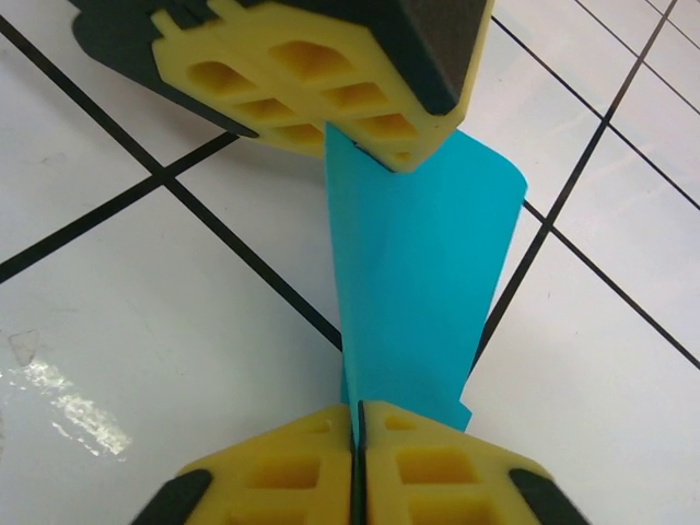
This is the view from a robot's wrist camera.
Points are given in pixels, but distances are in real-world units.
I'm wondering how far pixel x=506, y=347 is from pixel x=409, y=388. Approx. 4.3 cm
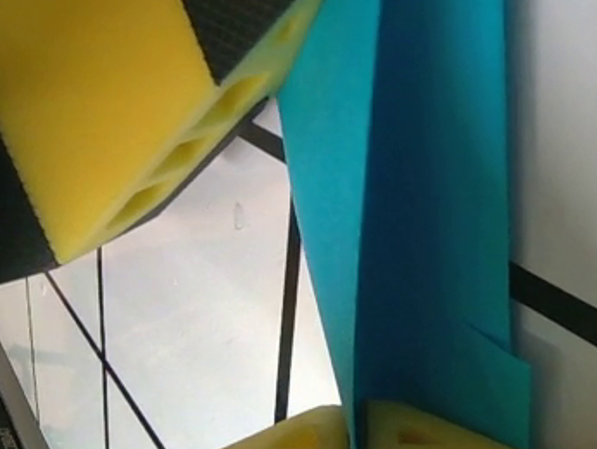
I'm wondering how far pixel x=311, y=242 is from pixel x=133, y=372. Approx. 12.0 cm
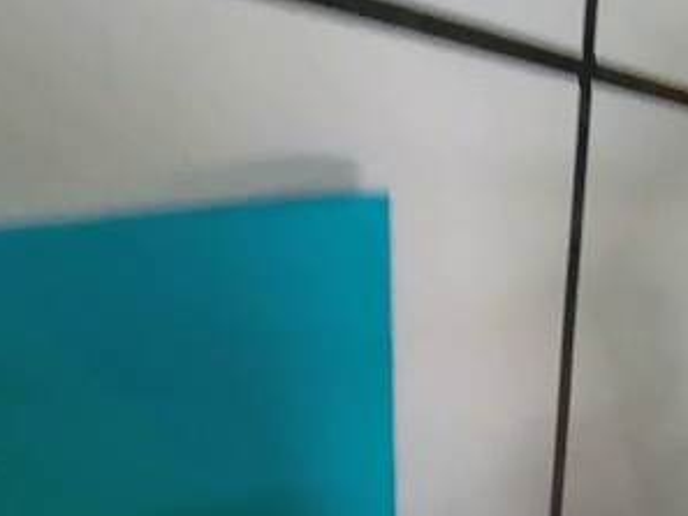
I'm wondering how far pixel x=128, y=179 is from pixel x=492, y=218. Approx. 5.9 cm
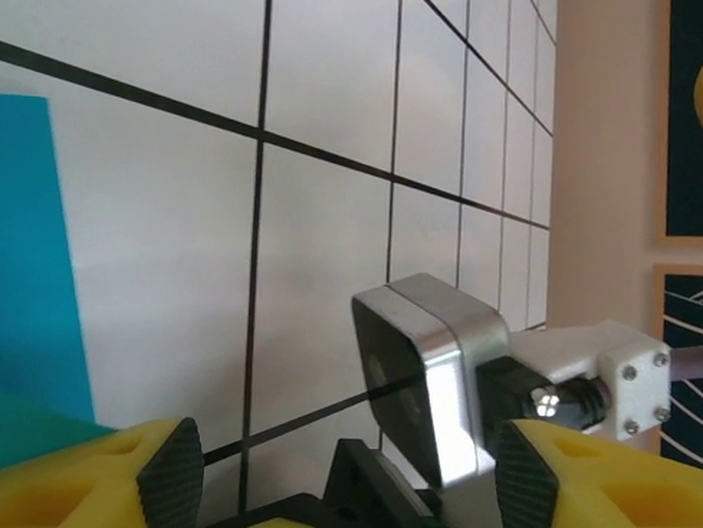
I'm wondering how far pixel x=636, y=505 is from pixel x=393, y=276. Approx. 20.6 cm
